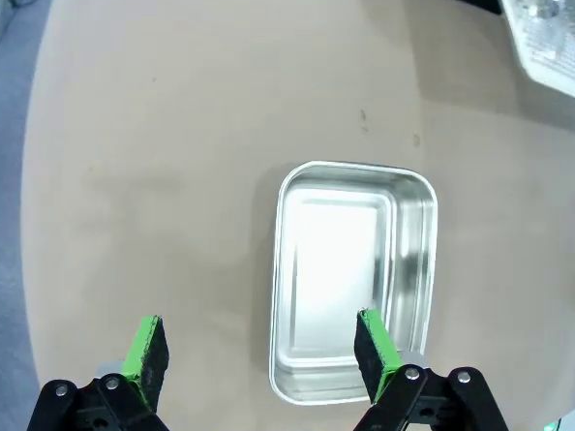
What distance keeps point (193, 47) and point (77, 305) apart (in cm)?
25.3

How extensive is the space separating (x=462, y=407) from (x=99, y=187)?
0.296 metres

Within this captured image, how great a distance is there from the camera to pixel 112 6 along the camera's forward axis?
27.1cm

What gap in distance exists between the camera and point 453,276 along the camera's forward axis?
0.326m

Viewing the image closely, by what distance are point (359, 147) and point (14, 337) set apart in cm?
139.1

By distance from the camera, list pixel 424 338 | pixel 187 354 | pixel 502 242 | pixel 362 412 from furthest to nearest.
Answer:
pixel 502 242
pixel 362 412
pixel 187 354
pixel 424 338

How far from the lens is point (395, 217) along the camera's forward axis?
31.2cm

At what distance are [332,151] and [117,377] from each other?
25.6 cm

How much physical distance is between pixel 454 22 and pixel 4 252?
1.434m

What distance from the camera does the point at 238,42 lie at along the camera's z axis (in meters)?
0.291

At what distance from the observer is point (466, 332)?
0.331 m

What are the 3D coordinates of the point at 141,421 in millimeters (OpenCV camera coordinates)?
(-38, 54, 75)

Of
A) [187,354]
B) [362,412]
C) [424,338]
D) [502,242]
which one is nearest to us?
[424,338]

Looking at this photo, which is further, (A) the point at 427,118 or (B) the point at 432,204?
(A) the point at 427,118

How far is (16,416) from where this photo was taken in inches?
38.39

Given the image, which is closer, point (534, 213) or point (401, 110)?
point (401, 110)

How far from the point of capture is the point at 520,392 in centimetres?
35.2

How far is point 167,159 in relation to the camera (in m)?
0.282

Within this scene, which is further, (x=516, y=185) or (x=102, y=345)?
(x=516, y=185)

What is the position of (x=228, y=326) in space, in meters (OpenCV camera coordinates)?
(-0.050, 0.096, 0.291)

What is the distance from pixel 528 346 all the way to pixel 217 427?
1.246ft

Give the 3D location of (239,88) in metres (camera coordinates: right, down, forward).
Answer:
(-0.041, -0.111, 0.292)

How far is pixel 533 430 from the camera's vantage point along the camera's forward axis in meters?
0.364
